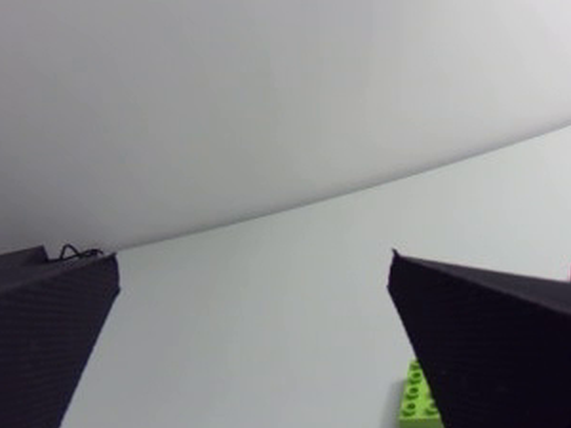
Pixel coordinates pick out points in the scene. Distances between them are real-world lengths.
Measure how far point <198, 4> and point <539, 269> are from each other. I'd say 66.0cm.
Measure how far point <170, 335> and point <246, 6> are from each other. I'd say 54.8cm.
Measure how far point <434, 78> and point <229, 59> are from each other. I'd say 38.3cm.
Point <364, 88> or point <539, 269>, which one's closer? Point <539, 269>.
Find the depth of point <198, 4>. Close to 68.0cm.
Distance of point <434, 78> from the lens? Its depth is about 74.6cm.
